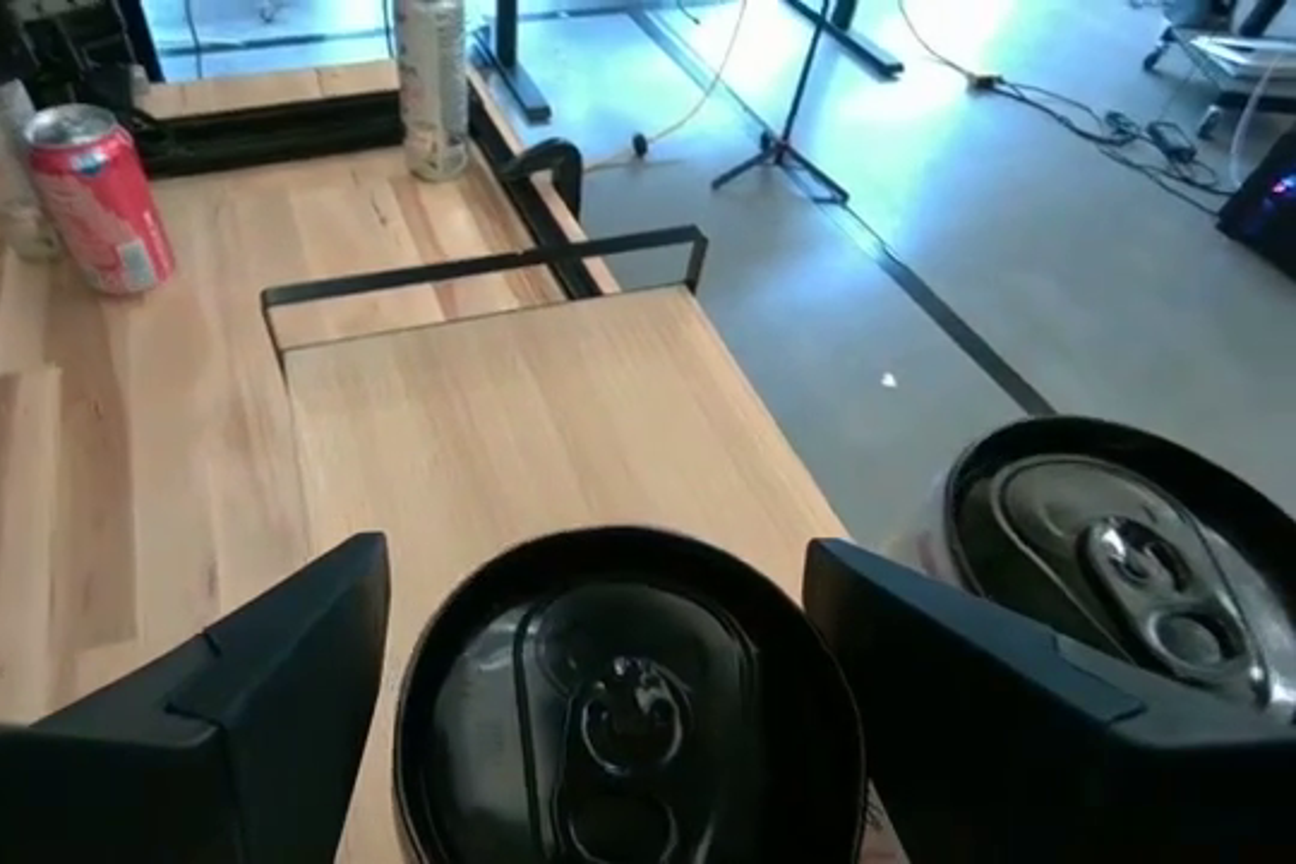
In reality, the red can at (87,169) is 0.07 meters wide.
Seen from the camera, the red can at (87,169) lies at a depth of 0.50 meters.
